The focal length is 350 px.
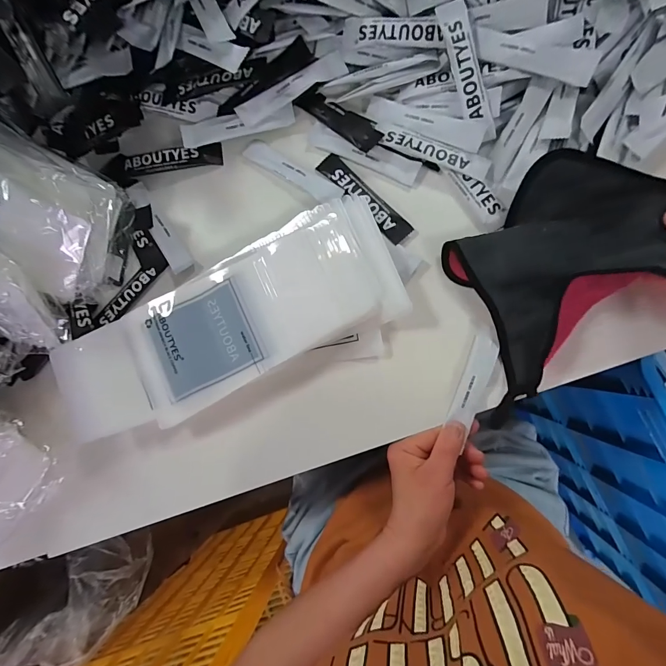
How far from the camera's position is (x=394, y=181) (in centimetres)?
35.7

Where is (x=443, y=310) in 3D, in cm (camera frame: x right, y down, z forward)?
(10.7, -2.2, 34.1)

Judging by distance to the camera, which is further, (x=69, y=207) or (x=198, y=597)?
(x=198, y=597)

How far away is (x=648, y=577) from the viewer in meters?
0.632

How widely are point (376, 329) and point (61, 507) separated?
15.38 inches

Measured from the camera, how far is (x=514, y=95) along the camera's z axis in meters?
0.337

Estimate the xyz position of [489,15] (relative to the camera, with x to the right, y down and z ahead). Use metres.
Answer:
(0.141, -0.286, 0.318)

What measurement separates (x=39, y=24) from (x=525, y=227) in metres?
0.441

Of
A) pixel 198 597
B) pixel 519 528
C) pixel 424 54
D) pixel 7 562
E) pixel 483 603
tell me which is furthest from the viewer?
pixel 198 597

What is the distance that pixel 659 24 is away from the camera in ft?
0.949

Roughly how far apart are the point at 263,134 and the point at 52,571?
871 millimetres

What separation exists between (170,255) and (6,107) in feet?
0.620

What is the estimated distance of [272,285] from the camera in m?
0.329

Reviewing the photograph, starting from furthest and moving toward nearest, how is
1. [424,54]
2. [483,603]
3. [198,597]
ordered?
[198,597]
[424,54]
[483,603]

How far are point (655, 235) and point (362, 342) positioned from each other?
0.250 metres

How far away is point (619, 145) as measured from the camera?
31.3 cm

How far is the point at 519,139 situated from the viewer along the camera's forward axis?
32.9 cm

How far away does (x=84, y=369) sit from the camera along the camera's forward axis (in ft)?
1.155

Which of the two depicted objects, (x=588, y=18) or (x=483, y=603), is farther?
(x=588, y=18)

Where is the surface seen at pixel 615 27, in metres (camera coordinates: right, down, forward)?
(0.237, -0.256, 0.296)

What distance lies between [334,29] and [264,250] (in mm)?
238

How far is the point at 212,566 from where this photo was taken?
0.822 metres
